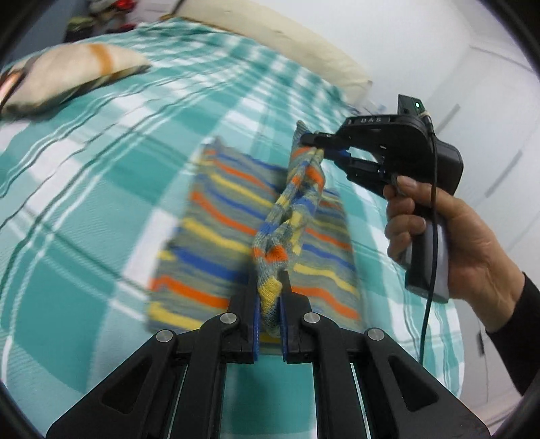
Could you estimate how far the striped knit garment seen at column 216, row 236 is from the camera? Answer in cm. The striped knit garment seen at column 216, row 236 sits about 19.6 centimeters away.
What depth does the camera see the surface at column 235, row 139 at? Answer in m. It's 0.341 meters away.
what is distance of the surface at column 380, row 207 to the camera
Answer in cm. I'd say 52.3 centimeters.
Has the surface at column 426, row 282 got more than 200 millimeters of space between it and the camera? No.
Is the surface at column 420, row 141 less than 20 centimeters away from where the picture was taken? Yes.
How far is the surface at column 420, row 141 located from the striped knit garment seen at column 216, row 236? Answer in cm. Somewhere around 20.6 centimeters.
